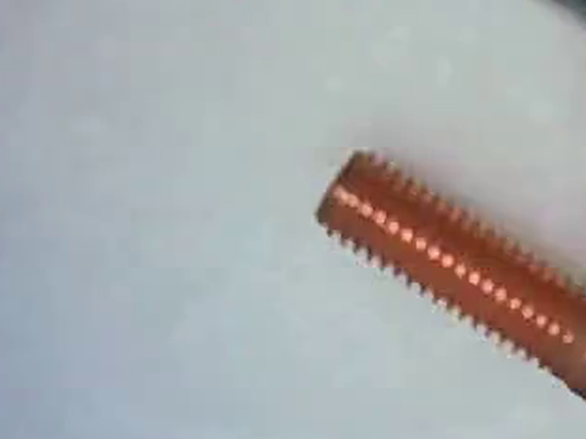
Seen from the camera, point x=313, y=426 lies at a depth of 16.0 centimetres.
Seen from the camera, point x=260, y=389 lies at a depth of 16.2 centimetres.
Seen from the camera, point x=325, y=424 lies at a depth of 16.0 centimetres.
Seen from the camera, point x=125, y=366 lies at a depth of 16.2 centimetres.
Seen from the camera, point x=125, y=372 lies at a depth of 16.2 centimetres.
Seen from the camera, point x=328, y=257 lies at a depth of 16.8 centimetres.
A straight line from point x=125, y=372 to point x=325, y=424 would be 3.8 centimetres long.
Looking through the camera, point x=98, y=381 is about 16.1 centimetres away.
